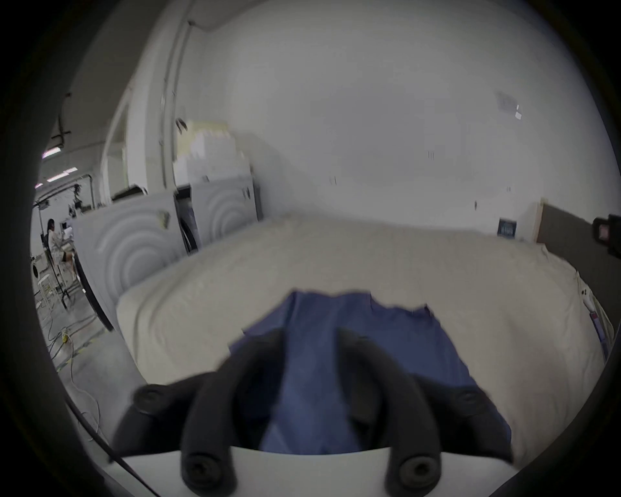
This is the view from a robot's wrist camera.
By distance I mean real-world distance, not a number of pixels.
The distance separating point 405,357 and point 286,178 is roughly 1.34 m.
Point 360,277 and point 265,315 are 0.29 m apart.
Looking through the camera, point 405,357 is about 0.25 m away.
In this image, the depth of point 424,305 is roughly 0.38 m.
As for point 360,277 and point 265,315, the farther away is point 360,277.
